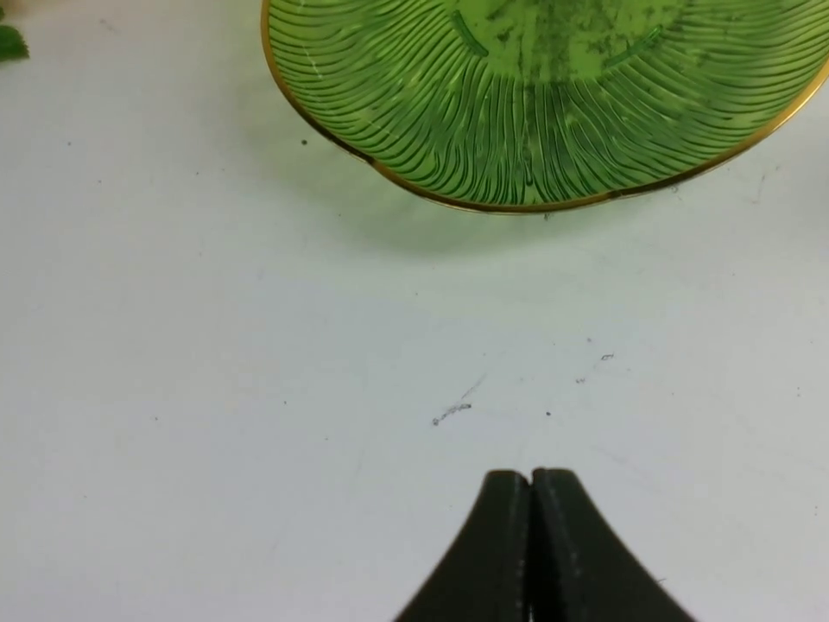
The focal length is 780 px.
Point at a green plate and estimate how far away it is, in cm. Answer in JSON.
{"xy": [419, 130], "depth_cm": 32.5}
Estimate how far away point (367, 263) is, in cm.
32.8
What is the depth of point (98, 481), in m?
0.333
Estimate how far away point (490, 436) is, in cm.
30.1
